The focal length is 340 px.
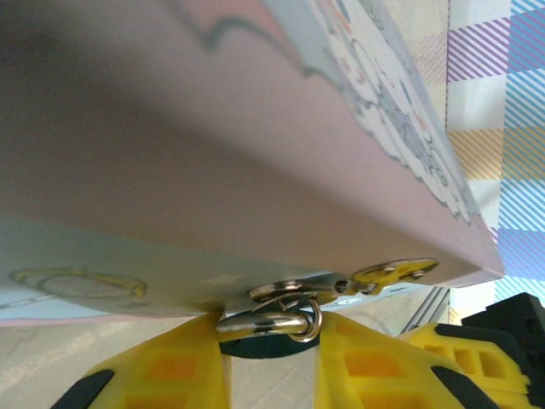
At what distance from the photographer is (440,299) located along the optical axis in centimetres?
61.0

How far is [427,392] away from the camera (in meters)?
0.056

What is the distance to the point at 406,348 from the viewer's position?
0.070m

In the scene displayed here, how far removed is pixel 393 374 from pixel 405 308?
1.406 ft

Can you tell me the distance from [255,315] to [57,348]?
9.2 cm

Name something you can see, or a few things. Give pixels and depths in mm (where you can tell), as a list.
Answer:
- padlock [266, 325]: 77 mm
- pale blue tin [255, 153]

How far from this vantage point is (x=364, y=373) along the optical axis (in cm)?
6.9

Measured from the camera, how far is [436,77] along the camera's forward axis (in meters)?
0.494

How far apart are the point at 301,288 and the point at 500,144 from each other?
0.646 m

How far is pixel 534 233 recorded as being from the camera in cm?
56.8

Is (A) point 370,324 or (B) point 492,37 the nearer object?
(A) point 370,324

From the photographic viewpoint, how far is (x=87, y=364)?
0.132 metres

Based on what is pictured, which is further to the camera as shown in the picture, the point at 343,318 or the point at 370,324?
the point at 370,324

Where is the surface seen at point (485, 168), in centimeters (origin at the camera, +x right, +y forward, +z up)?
(39.2, 59.5, 6.7)

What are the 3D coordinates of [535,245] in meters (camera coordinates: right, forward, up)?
(0.462, 0.571, -0.069)

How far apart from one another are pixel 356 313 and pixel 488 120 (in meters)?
0.469

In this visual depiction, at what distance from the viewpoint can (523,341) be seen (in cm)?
15.9

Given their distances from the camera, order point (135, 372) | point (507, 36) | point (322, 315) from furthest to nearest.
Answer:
point (507, 36)
point (322, 315)
point (135, 372)
